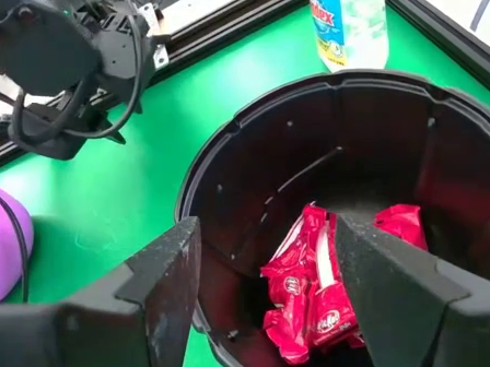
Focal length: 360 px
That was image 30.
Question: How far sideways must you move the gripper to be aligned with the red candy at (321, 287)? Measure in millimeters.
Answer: right by 50

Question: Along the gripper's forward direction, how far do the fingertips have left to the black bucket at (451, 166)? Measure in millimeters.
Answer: 101

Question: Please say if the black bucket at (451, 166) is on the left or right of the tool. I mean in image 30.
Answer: right

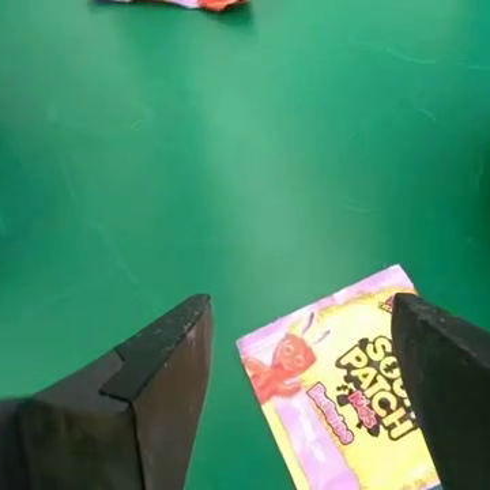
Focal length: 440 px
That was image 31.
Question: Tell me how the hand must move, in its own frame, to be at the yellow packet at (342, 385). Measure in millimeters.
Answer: right by 23; down by 61; forward by 51

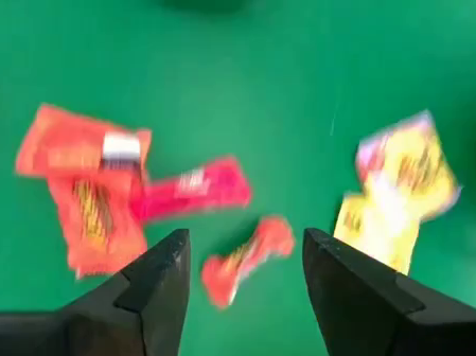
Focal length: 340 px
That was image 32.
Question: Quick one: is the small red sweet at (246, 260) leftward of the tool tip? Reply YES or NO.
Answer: NO

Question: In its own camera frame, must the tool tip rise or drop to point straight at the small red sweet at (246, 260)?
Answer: down

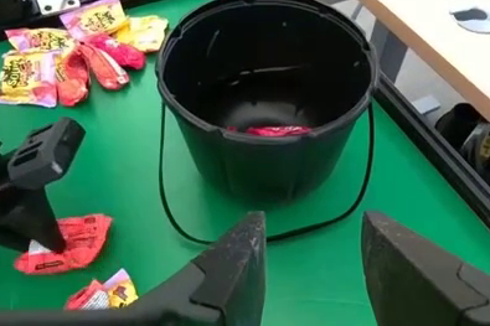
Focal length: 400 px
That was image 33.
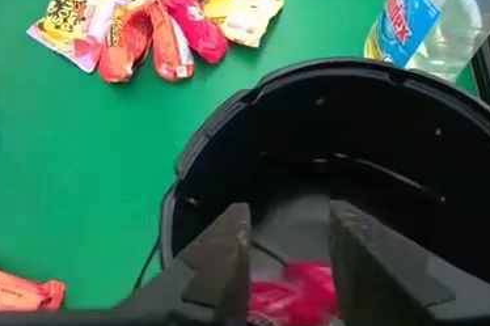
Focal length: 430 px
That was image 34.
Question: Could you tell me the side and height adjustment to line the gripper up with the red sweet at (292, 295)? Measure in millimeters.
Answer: right by 19; down by 120

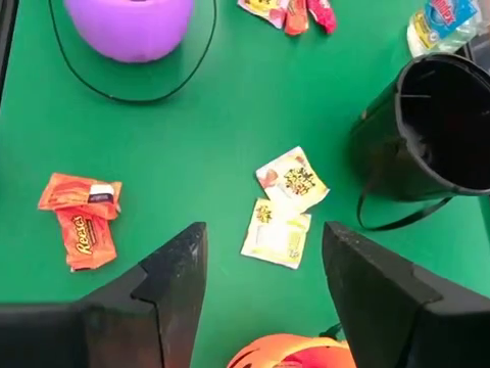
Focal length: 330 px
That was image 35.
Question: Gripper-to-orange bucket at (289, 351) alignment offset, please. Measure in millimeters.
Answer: right by 34; down by 166

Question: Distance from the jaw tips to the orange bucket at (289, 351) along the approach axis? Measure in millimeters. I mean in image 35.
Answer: 106

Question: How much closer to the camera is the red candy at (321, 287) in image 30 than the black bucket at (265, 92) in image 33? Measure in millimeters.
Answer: 200

